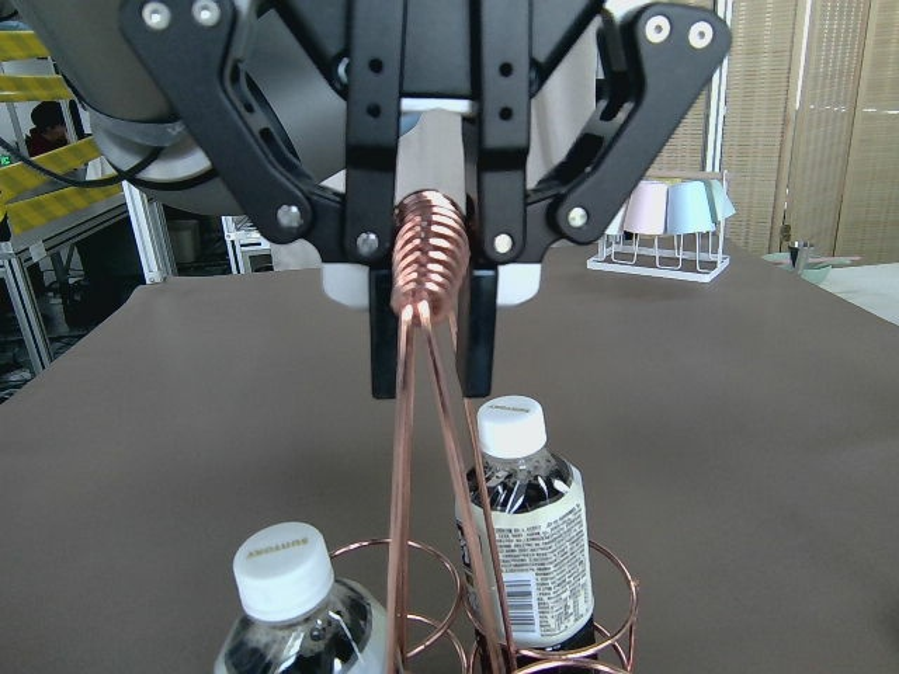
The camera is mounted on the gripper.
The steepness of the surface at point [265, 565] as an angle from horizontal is 1°.
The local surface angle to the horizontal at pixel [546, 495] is 36°.
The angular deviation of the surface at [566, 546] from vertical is 4°.
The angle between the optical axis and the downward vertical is 68°.
